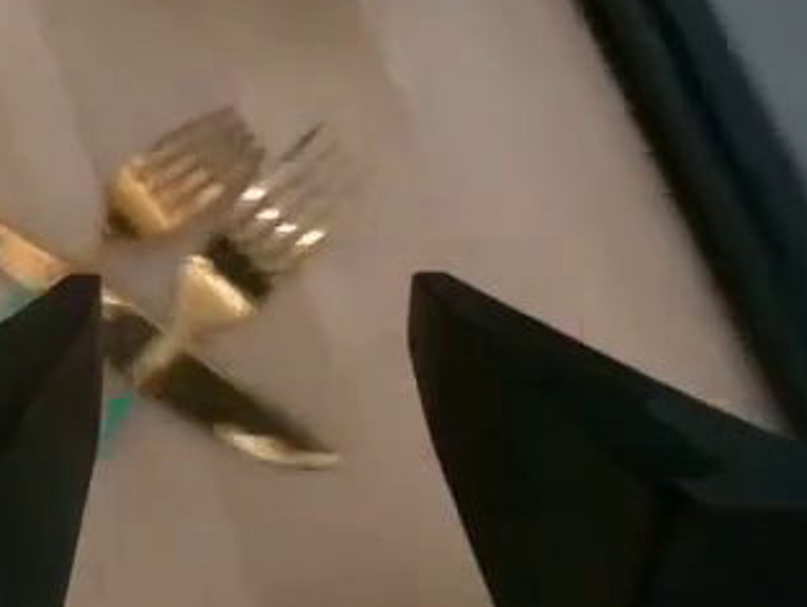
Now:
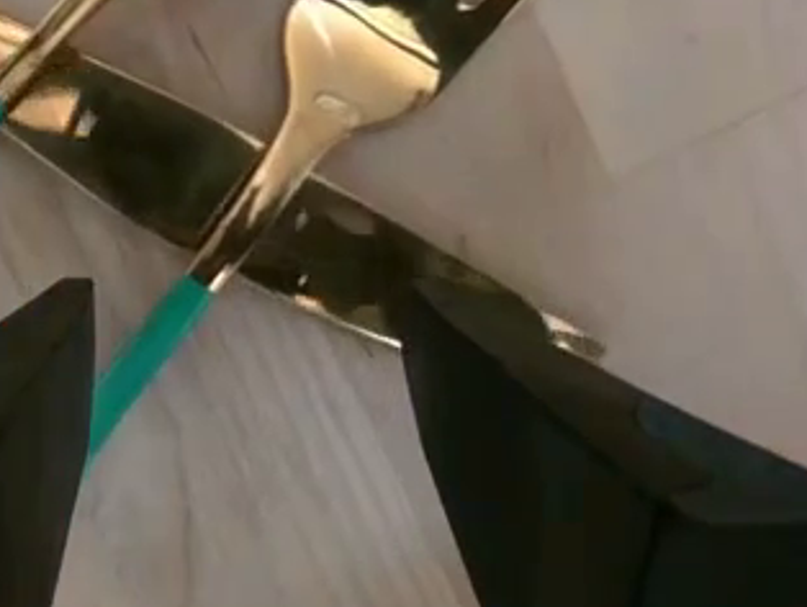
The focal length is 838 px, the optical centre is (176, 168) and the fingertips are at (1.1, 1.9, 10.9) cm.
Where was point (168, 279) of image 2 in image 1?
[112, 394]
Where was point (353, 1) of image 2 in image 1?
[212, 264]
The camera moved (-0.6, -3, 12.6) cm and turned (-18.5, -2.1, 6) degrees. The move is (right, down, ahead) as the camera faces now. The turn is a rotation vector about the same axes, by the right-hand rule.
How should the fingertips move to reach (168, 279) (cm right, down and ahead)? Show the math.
In image 1: (112, 394)
Lens distortion: small
Without the rotation = (112, 394) rotated by (18.5, 2.1, -6) degrees = (154, 122)
Parallax in y = 122 − 279 = -157 px
Pixels from centre = 122 − 168 = -46 px
Depth = (focal length × move down − pixels from centre × move ahead) / parallax = (838 × (-3) − (-46) × 12.6) / (-157) = (-2514 − (-579.6)) / (-157) = -1934.4 / (-157) = 12.3 cm
Right of the camera = (x − centre x) × depth / focal length = (168 − 176) × 12.3 / 838 = -0.1 cm
Down from the camera = (y − centre y) × depth / focal length = (279 − 168) × 12.3 / 838 = 1.6 cm
From the fingertips = (right, down, depth) − fingertips = (-0.1, 1.6, 12.3) − (1.1, 1.9, 10.9) = (-1.2, -0.3, 1.4) cm
Would closing now pinch that exact spot? maybe
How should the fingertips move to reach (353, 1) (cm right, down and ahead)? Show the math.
In image 1: (212, 264)
Lens distortion: small
Without the rotation = (212, 264) rotated by (18.5, 2.1, -6) degrees = (239, -15)
Parallax in x = 239 − 353 = -114 px
Pixels from centre = 239 − 176 = 63 px
Depth = (focal length × move right − pixels from centre × move ahead) / parallax = (838 × (-0.6) − 63 × 12.6) / (-114) = (-502.8 − 793.8) / (-114) = -1296.6 / (-114) = 11.4 cm
Right of the camera = (x − centre x) × depth / focal length = (353 − 176) × 11.4 / 838 = 2.4 cm
Down from the camera = (y − centre y) × depth / focal length = (1 − 168) × 11.4 / 838 = -2.3 cm
From the fingertips = (right, down, depth) − fingertips = (2.4, -2.3, 11.4) − (1.1, 1.9, 10.9) = (1.3, -4.2, 0.5) cm
Would closing now pinch that exact spot? no
